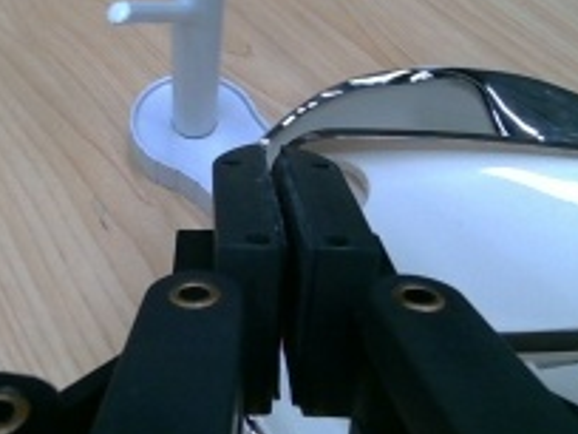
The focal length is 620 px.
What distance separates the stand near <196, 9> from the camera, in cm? 21.0 cm
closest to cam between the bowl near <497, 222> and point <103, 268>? the bowl near <497, 222>
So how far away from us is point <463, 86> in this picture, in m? 0.162 m
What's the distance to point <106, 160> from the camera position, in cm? 27.4 cm
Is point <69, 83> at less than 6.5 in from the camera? no
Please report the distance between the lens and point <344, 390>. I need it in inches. 3.3 in
